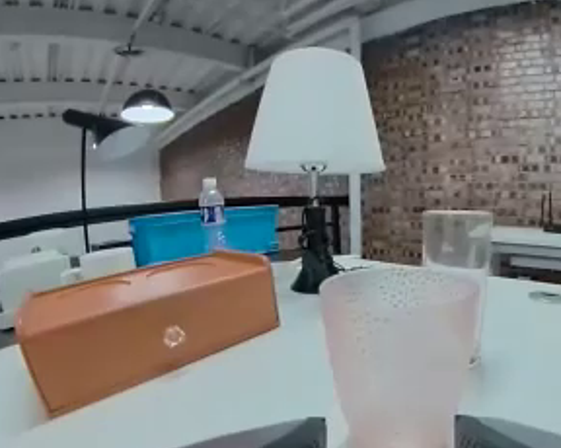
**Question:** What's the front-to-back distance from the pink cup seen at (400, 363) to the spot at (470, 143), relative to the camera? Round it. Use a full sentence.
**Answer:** Behind the pink cup seen at (400, 363), at a greater camera distance, sits the spot at (470, 143), by 166 cm.

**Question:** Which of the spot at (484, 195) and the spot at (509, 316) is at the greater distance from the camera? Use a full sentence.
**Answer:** Comparing how far the spot at (484, 195) and the spot at (509, 316) are from the camera, the farther is the spot at (484, 195).

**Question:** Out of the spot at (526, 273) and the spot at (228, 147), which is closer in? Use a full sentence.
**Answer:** Checking the spot at (526, 273) against the spot at (228, 147), the one with less depth is the spot at (526, 273).

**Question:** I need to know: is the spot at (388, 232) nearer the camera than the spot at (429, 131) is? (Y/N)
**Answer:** N

